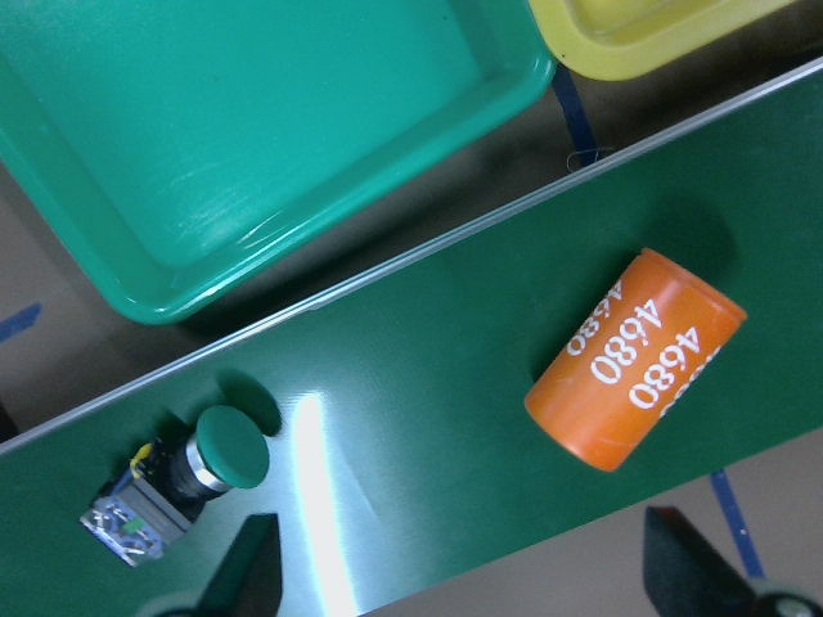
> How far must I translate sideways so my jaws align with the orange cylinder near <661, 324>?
8.0 cm to the right
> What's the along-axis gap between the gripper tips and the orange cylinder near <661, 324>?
about 6.6 cm
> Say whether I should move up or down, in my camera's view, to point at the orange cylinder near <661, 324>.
up
